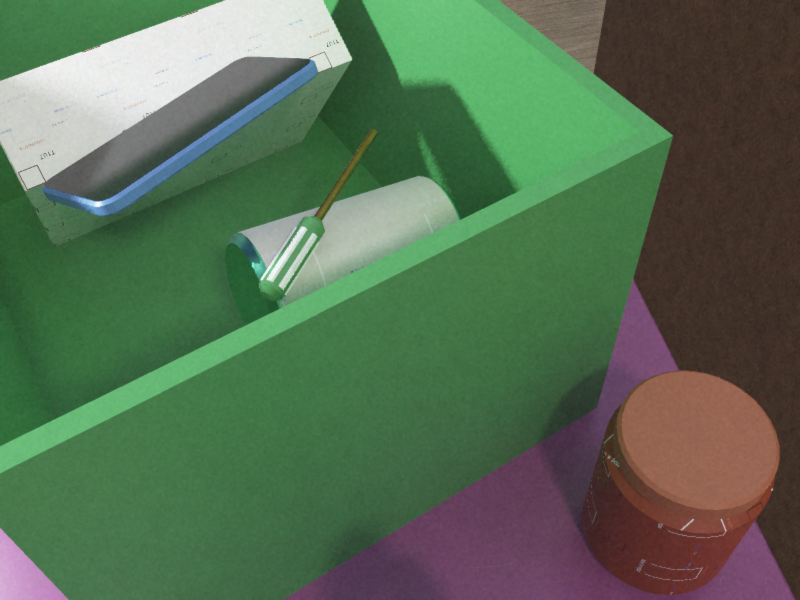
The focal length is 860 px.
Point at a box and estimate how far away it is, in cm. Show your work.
Location: (149, 79)
Opposite edges: (14, 169), (338, 31)
Size in pixels = √((338 − 14)² + (169 − 31)²) = 352 px
Real size ≈ 20.7 cm
Distance = focal length × real size ÷ size in pixels = 860 × 20.7 ÷ 352 = 50.6 cm
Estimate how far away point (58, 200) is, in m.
0.43
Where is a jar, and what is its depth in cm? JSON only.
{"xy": [679, 481], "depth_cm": 38.9}
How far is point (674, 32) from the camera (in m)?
1.18
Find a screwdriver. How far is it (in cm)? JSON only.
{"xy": [306, 236], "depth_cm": 42.3}
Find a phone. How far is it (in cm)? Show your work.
Location: (177, 134)
Opposite edges: (68, 205), (300, 58)
Size in pixels = √((300 − 68)² + (205 − 58)²) = 275 px
Real size ≈ 14.9 cm
Distance = focal length × real size ÷ size in pixels = 860 × 14.9 ÷ 275 = 46.6 cm
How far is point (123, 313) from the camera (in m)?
0.59
